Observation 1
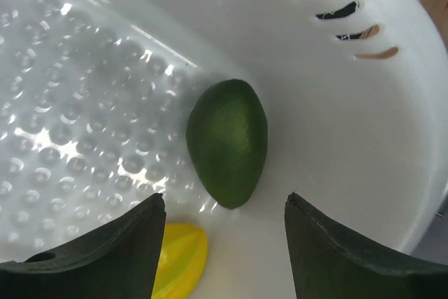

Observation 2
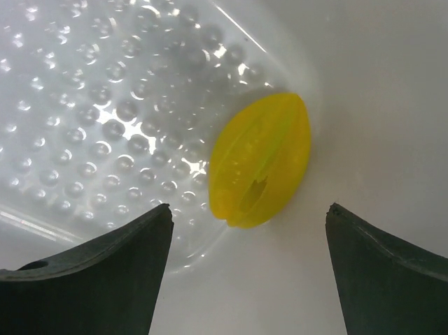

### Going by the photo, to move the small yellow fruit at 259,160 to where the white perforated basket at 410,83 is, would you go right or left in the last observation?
Right.

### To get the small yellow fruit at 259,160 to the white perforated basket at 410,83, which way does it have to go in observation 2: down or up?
Up.

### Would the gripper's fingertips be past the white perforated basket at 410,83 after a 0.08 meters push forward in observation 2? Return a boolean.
True

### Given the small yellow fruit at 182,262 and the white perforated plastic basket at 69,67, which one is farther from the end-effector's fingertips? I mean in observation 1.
The white perforated plastic basket.

